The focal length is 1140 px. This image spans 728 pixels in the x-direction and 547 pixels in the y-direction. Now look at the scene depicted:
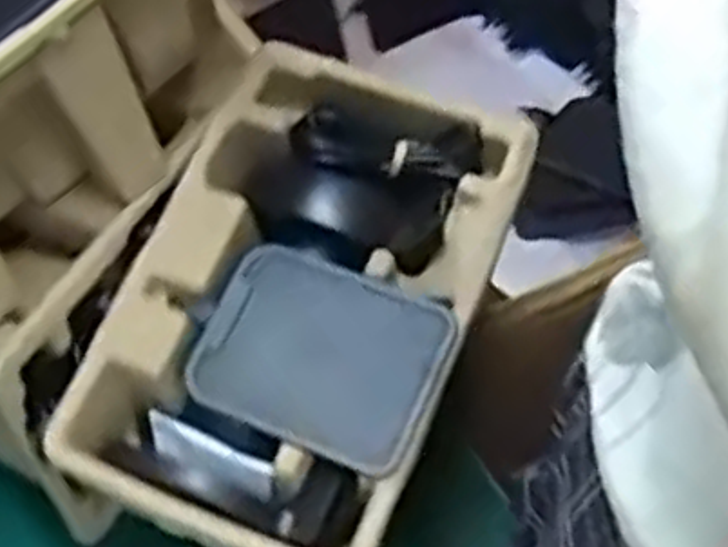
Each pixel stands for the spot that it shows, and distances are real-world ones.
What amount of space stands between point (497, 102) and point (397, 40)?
0.342 ft

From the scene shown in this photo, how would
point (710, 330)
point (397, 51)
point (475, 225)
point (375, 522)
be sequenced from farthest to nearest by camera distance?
1. point (397, 51)
2. point (475, 225)
3. point (375, 522)
4. point (710, 330)

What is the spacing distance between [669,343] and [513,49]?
649 millimetres

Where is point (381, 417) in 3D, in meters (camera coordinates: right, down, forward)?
(0.007, 0.059, 0.469)

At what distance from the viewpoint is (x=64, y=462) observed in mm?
470

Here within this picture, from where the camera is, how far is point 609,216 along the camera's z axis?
85.5cm

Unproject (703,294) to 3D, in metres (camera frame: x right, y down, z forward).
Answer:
(0.068, 0.004, 0.233)

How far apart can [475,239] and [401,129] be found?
7.2 cm

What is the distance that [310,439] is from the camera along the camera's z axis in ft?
1.525

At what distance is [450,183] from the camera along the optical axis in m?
0.530

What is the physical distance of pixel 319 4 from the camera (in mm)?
986

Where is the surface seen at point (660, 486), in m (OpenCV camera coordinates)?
(0.086, 0.062, 0.339)

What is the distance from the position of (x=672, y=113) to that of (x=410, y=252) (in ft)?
0.916

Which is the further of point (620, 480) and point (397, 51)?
point (397, 51)

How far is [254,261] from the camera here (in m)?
0.506

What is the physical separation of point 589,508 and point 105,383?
0.212 meters

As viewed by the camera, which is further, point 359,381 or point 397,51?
point 397,51

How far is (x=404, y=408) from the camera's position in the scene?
47.2 cm

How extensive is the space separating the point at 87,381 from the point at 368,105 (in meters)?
0.186

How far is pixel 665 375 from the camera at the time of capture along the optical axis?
14.17 inches

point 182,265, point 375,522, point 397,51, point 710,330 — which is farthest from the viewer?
point 397,51

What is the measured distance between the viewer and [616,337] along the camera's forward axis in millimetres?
377

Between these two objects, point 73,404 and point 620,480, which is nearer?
point 620,480
